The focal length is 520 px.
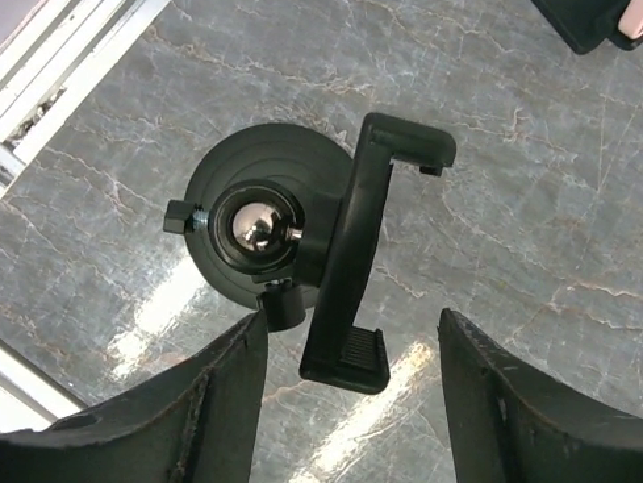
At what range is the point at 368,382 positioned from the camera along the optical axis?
140mm

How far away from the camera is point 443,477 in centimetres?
33.4

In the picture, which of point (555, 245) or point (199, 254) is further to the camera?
point (555, 245)

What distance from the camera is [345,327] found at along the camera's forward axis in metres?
0.134

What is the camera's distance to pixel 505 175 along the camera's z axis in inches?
12.70

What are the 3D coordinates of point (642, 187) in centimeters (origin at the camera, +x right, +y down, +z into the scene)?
(21.2, -3.6, 32.6)

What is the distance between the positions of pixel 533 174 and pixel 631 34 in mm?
93

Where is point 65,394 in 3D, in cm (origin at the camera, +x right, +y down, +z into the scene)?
(-15.6, 9.3, 32.1)

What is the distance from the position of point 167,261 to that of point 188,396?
0.242 metres

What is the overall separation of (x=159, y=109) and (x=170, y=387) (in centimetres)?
25.3

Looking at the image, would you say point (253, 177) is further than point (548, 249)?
No

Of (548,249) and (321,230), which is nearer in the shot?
(321,230)

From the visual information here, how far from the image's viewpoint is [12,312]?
1.041ft

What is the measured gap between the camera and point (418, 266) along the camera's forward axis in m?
0.324

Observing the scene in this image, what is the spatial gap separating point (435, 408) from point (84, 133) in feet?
0.903

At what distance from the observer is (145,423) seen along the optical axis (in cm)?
7.5

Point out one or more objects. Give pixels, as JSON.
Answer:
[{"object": "phone stand", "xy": [222, 186]}]

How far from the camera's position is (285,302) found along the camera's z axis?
159 mm
